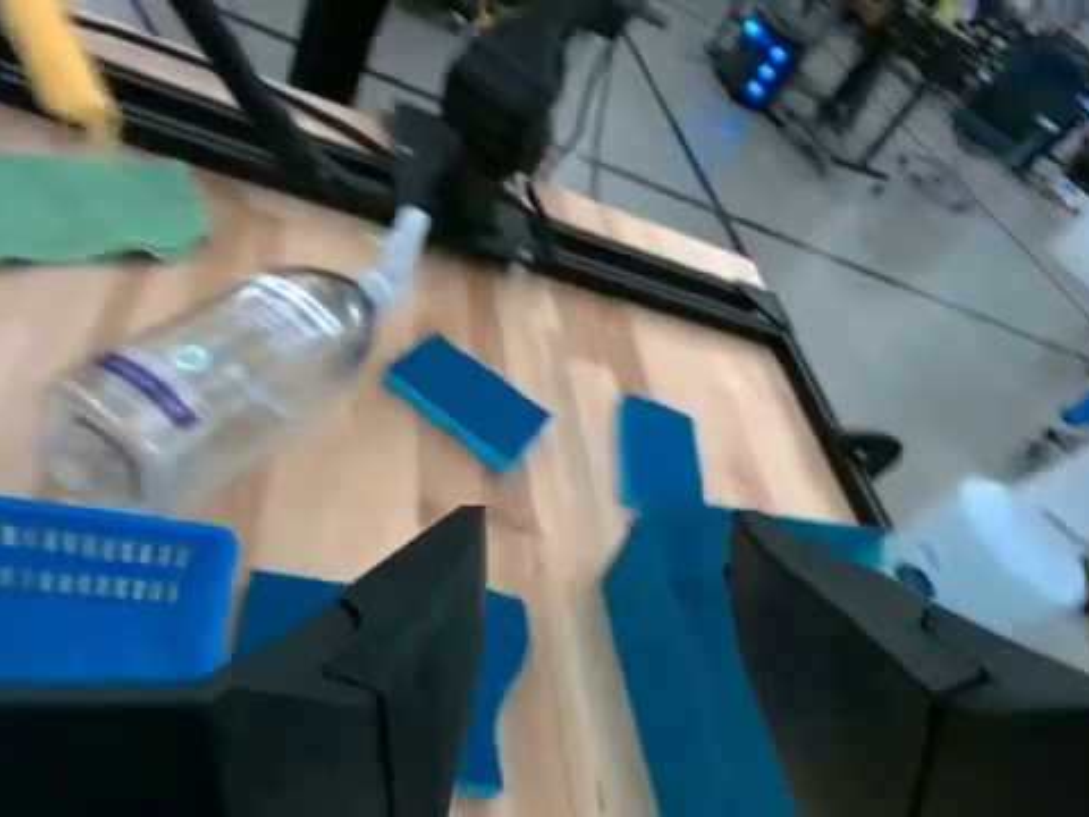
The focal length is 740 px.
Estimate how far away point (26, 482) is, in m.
0.35
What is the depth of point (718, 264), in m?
0.87
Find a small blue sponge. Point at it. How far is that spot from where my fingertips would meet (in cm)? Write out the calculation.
Where the fingertips would meet: at (610, 538), depth: about 10.9 cm
Small blue sponge: at (441, 382), depth: about 51.8 cm
Forward = object depth - fingertip depth = 51.8 - 10.9 = 40.9 cm
Right of the fingertips: about -7.9 cm
Down from the fingertips: about -3.9 cm
Straight-line distance = sqrt(forward^2 + right^2 + down^2) = sqrt(40.9^2 + (-7.9)^2 + (-3.9)^2) = 41.8 cm
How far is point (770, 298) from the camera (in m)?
0.84
